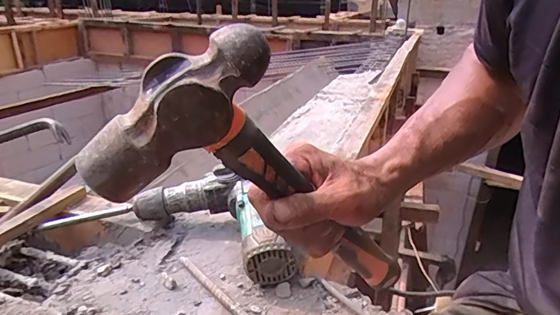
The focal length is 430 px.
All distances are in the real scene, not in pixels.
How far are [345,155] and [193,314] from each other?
0.599 m

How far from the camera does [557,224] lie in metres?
0.262

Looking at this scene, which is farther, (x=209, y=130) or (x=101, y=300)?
(x=101, y=300)

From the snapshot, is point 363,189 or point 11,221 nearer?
point 363,189

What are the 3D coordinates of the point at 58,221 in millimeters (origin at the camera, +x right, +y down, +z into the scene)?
(-384, 111, 742)

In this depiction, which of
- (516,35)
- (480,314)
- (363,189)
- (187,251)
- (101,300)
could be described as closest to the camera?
(516,35)

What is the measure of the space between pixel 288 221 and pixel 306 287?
37.5 centimetres

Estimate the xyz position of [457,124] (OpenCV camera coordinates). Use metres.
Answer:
(0.165, -0.030, 0.398)

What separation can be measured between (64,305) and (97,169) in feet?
1.495

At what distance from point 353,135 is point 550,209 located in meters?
0.912

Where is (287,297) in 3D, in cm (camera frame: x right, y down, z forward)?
(1.1, 20.0, 60.9)

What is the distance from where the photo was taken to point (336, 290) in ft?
2.043

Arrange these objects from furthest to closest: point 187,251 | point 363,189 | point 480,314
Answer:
point 187,251 > point 480,314 > point 363,189

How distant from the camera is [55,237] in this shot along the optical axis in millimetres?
794

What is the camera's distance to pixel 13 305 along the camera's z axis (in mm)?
566

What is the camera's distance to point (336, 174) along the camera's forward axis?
327 mm

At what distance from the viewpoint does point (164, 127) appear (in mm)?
217

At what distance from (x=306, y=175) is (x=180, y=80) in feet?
0.480

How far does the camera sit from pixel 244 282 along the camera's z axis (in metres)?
0.639

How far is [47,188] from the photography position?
2.660 ft

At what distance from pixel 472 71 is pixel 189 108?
32.3 centimetres

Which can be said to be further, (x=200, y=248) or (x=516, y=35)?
(x=200, y=248)

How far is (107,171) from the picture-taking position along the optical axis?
0.219 m
